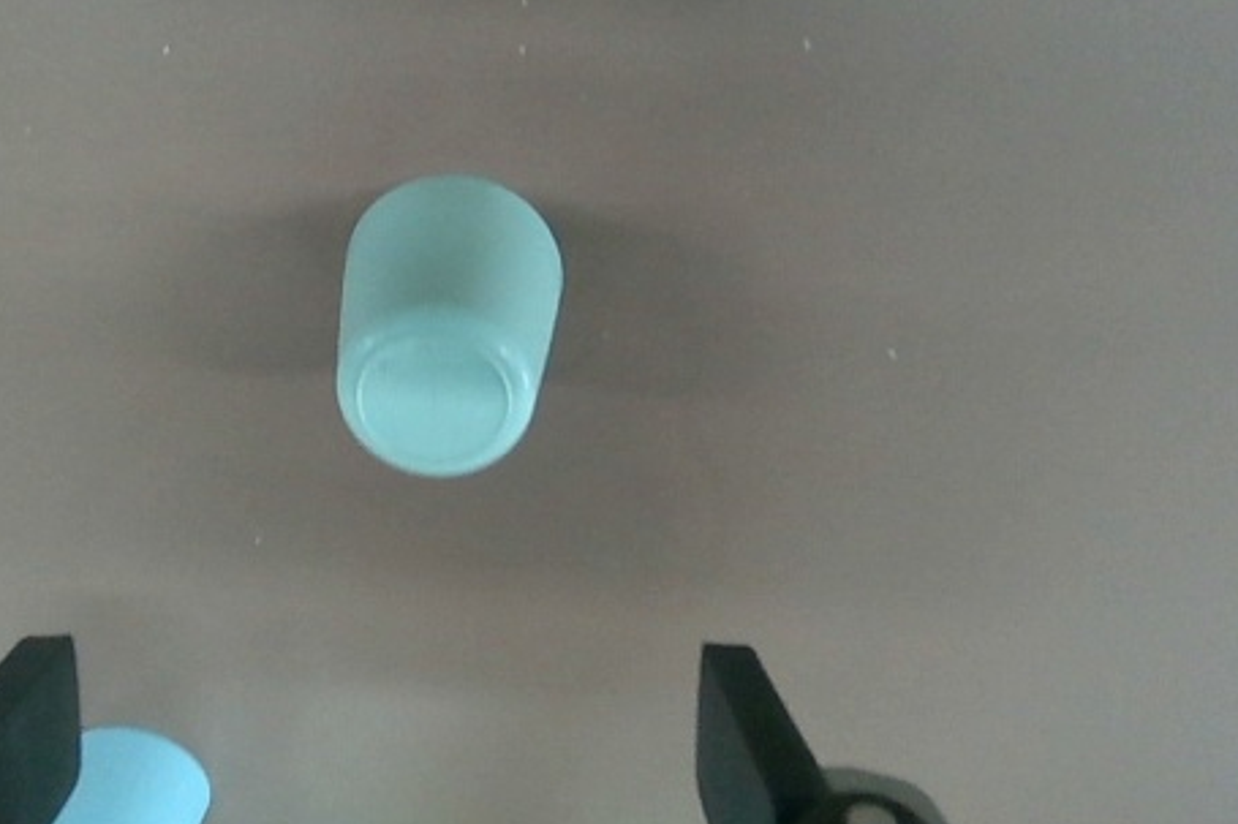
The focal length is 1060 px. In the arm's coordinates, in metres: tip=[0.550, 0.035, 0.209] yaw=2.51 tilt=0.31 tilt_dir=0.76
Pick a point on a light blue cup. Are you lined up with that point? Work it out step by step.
Light blue cup: at (453, 278)
Spot straight below the gripper: (455, 280)
Gap right in the image ≈ 0.000 m
Gap up in the image ≈ -0.001 m
Image right, in the arm's axes = (cos(yaw), sin(yaw)) = (cos(2.51), sin(2.51)) = (-0.807, 0.590)
Image up, in the arm's axes = (-sin(yaw), cos(yaw)) = (-0.590, -0.807)
Move = gap right * image right + gap up * image up = 0.000 * (-0.807, 0.590) + (-0.001) * (-0.590, -0.807) = (0.001, 0.001) m
New position = tip + move = (0.550, 0.035) + (0.001, 0.001) = (0.551, 0.036) m
Distance to move = sqrt(0.001^2 + 0.001^2) = 0.001 m
Lined up (within 0.02 m)? 0.001 < 0.02, so yes
